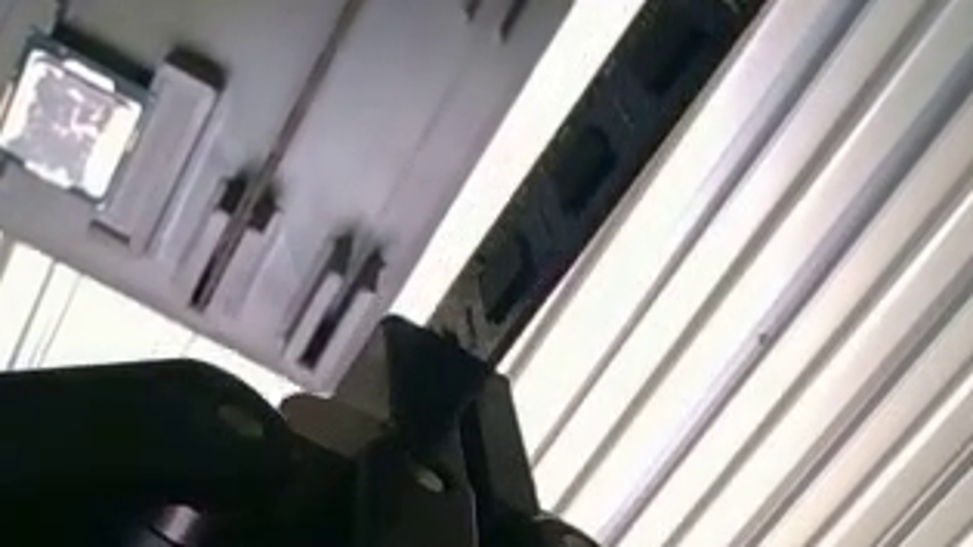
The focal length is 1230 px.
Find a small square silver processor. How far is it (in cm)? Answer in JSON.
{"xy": [66, 125], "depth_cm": 33.3}
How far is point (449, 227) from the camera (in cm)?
35.4
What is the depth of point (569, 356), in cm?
37.8
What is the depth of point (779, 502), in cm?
39.9
